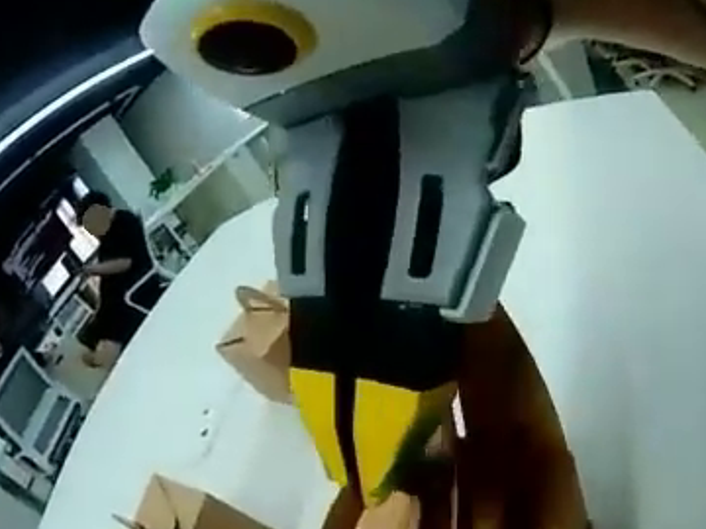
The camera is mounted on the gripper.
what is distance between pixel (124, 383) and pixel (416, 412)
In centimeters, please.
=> approx. 85 cm
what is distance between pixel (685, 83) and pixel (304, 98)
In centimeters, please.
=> approx. 361 cm
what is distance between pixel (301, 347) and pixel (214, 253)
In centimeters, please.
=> approx. 94 cm
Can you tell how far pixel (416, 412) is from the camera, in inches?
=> approx. 4 in
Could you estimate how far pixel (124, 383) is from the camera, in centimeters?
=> approx. 75 cm
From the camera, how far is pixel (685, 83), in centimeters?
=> approx. 227 cm
